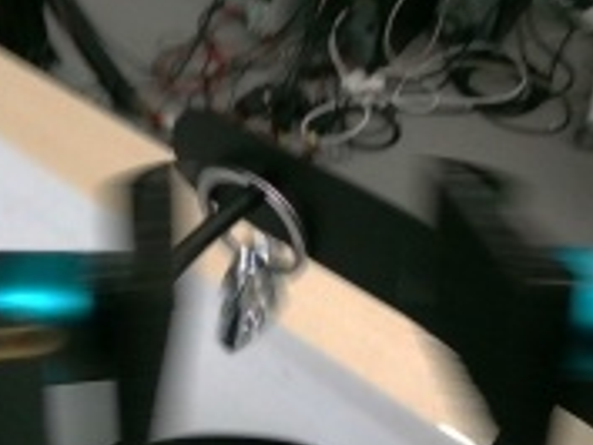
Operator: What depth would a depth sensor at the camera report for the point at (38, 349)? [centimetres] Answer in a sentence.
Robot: It's 6.5 centimetres away.
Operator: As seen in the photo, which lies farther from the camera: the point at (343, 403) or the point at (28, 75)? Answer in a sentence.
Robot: It would be the point at (28, 75).
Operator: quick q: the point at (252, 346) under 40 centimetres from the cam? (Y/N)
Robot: Y
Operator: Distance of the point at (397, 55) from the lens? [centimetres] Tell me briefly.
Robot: 162.6 centimetres from the camera.
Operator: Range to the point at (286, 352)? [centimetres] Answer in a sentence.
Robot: It's 34.1 centimetres away.
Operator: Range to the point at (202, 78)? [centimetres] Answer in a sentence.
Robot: The camera is 155.2 centimetres from the point at (202, 78).
